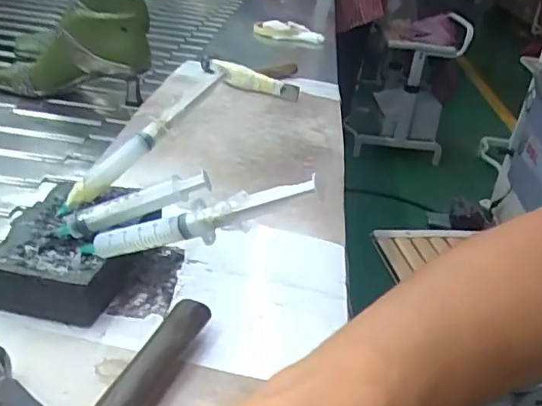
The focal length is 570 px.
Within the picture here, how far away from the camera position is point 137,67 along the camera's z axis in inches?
34.32

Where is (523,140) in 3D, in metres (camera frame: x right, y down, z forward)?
(0.801, -0.197, 1.796)

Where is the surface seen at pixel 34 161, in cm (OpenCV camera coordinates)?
(-27.9, -4.9, 68.6)

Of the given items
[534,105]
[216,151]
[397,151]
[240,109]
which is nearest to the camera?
[216,151]

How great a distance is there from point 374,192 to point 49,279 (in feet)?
6.65

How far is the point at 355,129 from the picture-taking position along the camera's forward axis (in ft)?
8.32

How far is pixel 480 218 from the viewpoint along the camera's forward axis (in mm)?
1935

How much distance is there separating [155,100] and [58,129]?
0.481ft

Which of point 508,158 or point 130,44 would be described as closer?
point 130,44

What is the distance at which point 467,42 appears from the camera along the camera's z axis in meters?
2.43

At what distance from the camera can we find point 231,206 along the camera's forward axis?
33.0 cm

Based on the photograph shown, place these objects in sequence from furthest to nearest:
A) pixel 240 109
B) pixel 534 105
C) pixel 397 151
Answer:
pixel 397 151 > pixel 534 105 > pixel 240 109

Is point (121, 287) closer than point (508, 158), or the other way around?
point (121, 287)

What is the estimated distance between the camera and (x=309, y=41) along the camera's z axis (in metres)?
1.20

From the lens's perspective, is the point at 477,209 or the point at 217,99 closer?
the point at 217,99

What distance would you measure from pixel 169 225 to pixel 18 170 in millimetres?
394

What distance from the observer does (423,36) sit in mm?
2440

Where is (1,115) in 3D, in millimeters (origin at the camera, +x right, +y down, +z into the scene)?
(-363, -118, 782)

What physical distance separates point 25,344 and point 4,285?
4.0 cm

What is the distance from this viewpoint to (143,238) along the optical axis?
1.168 ft

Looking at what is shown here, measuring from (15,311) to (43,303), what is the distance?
2.3 centimetres

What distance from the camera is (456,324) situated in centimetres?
25.9

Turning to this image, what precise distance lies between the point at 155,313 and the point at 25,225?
0.11 meters
